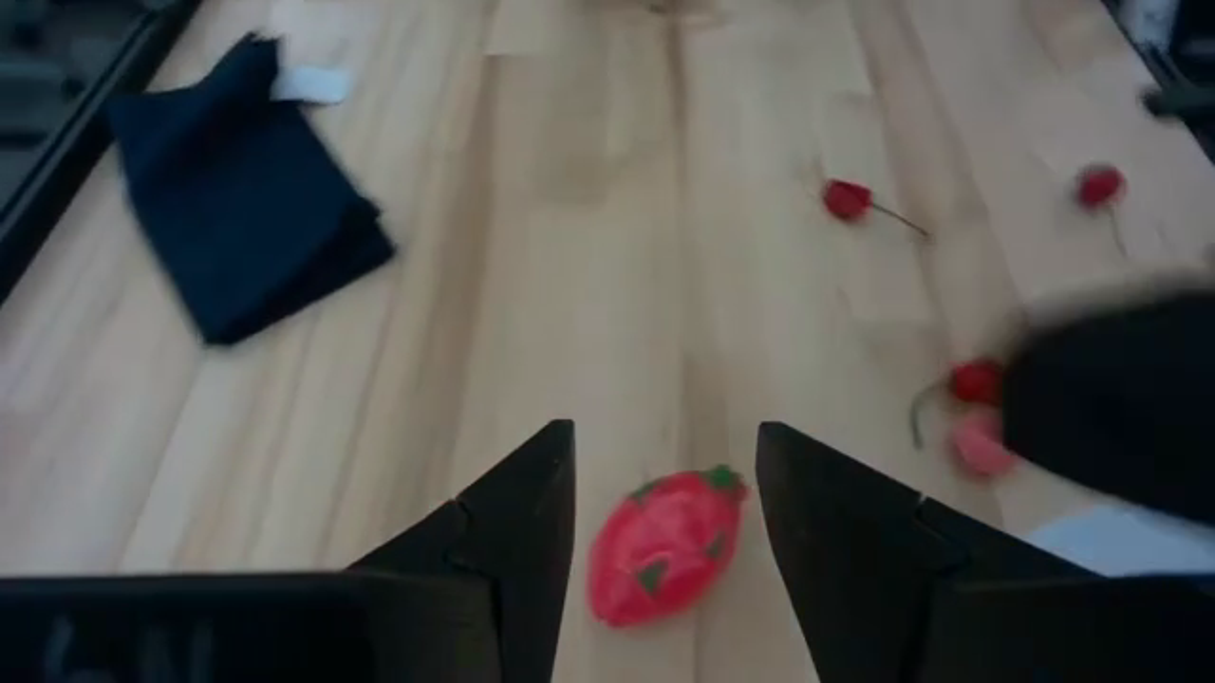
The length of the red fruit located at (665, 547) is about 7.7 centimetres.
The width of the red fruit located at (665, 547) is 4.5 centimetres.
